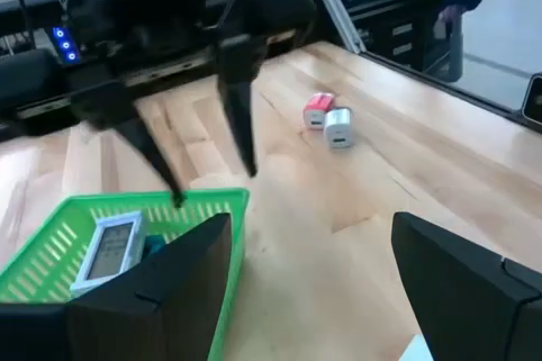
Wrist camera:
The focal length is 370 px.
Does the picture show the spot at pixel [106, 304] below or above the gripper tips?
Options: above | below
below
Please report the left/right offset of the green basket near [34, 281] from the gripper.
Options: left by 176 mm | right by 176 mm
left by 176 mm
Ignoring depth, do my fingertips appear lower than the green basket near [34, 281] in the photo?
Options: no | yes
no
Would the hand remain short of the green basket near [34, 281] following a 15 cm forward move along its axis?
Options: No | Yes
No
